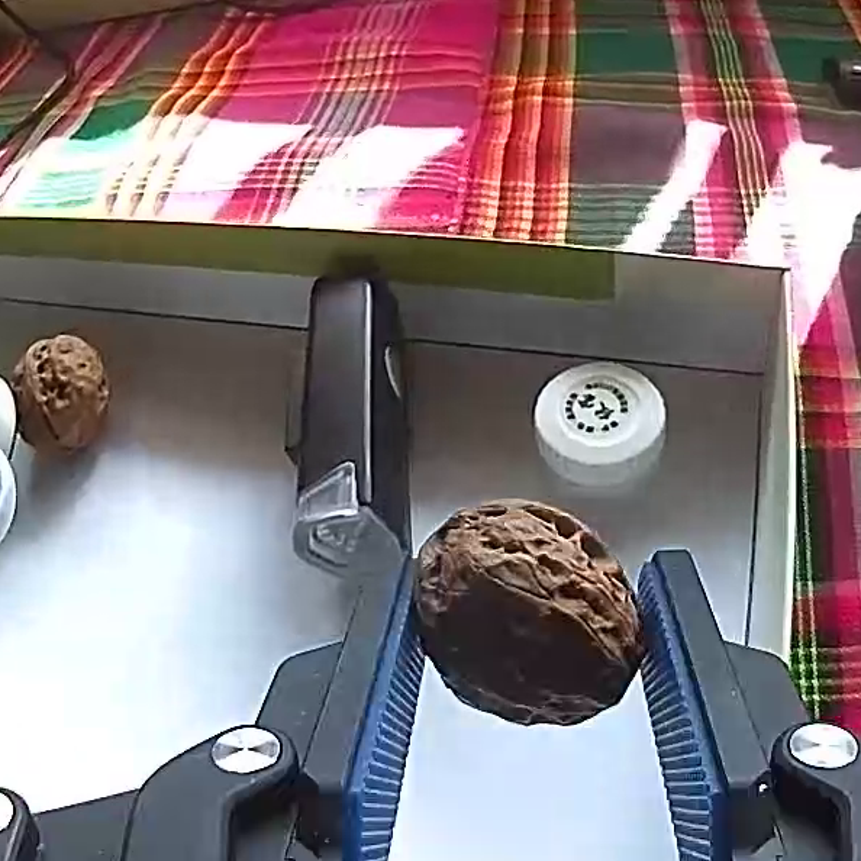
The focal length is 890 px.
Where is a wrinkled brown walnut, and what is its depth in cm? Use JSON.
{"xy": [523, 609], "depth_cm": 10.1}
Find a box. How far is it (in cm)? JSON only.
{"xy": [145, 596], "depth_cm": 17.9}
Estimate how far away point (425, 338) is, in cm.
21.8
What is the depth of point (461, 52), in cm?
31.9
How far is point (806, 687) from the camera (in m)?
0.157
